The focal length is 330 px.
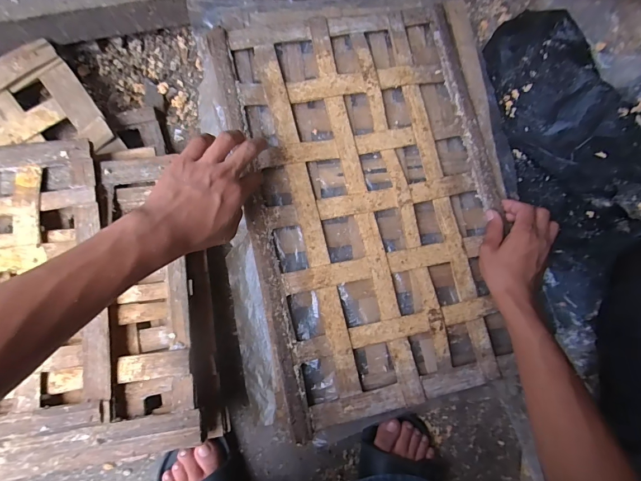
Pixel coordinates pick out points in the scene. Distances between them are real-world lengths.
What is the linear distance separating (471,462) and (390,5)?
681mm

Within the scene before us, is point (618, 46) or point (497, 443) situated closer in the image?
point (497, 443)

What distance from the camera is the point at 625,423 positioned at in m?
0.405

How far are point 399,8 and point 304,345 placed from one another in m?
0.494

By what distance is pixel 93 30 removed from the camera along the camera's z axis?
18.79 inches

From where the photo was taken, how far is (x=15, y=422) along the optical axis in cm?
35.8

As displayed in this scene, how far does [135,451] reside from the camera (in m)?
0.383

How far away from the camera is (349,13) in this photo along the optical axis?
1.602 ft

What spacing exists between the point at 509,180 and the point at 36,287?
0.535 m

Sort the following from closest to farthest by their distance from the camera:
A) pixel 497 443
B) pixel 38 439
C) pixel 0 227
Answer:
pixel 38 439, pixel 0 227, pixel 497 443

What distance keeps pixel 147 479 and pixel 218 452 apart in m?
0.106

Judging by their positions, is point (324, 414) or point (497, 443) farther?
point (497, 443)

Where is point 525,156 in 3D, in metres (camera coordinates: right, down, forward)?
(0.335, -0.137, 0.543)

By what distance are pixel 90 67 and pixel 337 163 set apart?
40.9 cm

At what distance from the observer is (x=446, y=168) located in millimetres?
472

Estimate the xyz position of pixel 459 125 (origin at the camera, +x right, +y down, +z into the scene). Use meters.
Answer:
(0.197, -0.163, 0.471)

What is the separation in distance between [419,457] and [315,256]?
316mm

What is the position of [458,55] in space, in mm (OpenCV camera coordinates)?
(204, -272, 493)

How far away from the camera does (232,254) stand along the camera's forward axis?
0.434 meters

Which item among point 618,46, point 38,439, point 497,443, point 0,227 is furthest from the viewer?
point 618,46

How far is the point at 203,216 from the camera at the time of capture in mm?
320

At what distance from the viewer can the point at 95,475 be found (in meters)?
0.443
